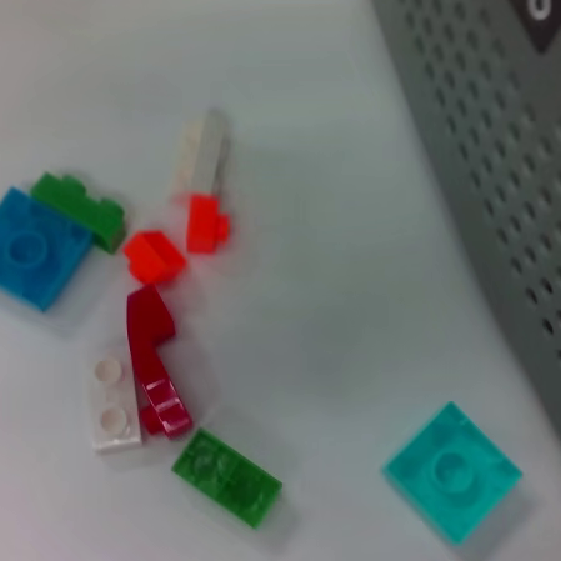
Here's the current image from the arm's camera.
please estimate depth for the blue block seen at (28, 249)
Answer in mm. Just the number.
254
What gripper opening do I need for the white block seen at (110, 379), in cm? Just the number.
1.5
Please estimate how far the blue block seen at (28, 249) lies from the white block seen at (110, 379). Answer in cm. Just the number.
5.3
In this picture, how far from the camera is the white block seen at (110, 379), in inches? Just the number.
9.5
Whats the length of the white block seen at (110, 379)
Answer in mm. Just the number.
30
